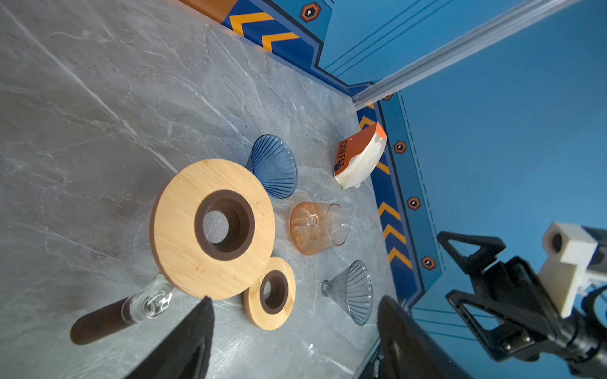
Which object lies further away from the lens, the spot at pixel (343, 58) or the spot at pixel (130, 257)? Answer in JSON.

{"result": "spot at pixel (343, 58)"}

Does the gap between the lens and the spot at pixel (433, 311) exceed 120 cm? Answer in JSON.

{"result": false}

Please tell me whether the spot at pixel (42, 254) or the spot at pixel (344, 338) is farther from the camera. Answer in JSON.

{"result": "spot at pixel (344, 338)"}

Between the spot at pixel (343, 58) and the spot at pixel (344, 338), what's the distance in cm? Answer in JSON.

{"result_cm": 68.6}

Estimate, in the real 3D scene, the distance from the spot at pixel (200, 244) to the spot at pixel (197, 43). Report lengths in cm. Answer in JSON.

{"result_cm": 33.7}

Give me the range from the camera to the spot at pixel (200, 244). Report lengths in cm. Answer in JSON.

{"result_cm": 18.2}

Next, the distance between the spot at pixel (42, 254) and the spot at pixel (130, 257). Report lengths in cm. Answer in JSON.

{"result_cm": 6.7}

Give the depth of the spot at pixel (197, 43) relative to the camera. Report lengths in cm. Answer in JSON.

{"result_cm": 35.6}

